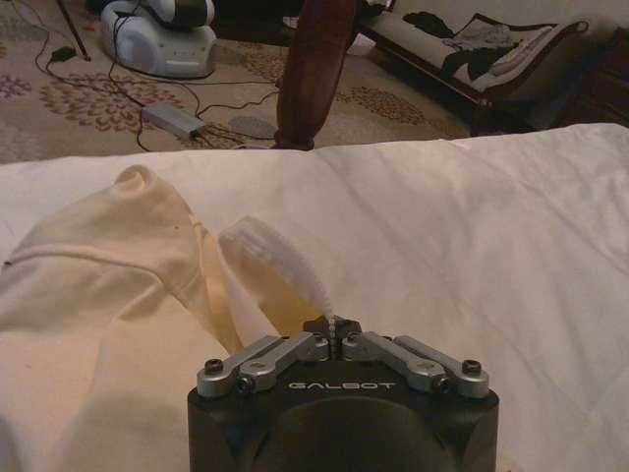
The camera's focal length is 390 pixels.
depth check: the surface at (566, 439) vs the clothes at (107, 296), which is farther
The farther one is the surface at (566, 439).
